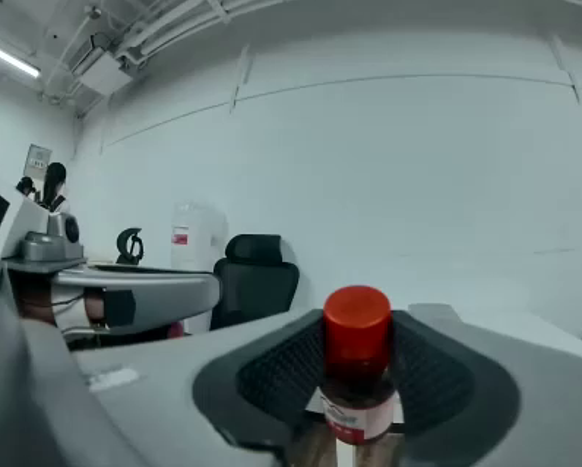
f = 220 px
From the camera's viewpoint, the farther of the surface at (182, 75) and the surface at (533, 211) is the surface at (182, 75).
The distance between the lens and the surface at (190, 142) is 174.7 cm.
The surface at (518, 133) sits 70.2 cm from the camera.
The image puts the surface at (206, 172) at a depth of 162.7 cm.
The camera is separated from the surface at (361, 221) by 111.0 cm.
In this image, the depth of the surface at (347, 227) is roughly 114.4 cm.
